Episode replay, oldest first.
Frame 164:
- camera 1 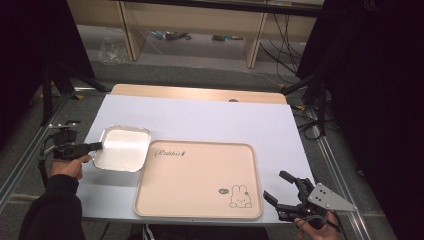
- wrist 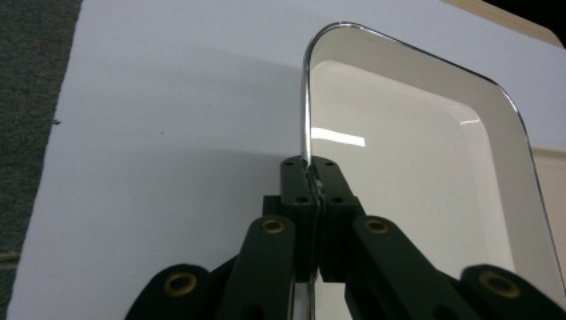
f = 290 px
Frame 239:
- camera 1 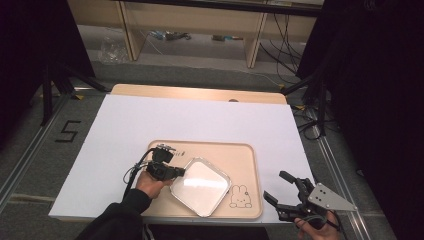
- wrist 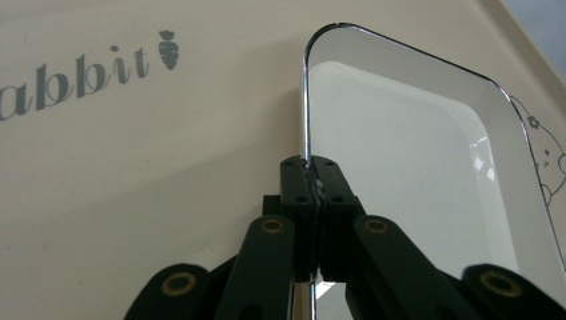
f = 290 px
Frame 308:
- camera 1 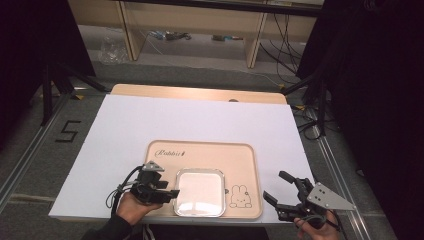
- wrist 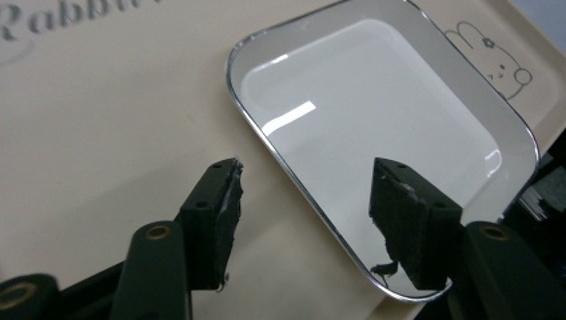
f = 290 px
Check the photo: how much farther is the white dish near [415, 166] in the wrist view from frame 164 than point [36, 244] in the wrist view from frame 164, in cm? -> 3.6 centimetres.
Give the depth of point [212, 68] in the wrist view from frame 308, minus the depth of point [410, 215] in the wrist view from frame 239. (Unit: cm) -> 5.4 centimetres.
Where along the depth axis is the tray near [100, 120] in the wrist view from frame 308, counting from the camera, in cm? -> 19.4 centimetres.
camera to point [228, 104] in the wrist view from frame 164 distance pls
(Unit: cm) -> 20.8 centimetres.
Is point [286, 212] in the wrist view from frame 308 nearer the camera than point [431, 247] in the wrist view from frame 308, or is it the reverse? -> Point [431, 247] in the wrist view from frame 308.
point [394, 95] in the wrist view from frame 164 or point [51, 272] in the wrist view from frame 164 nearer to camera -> Point [51, 272] in the wrist view from frame 164.
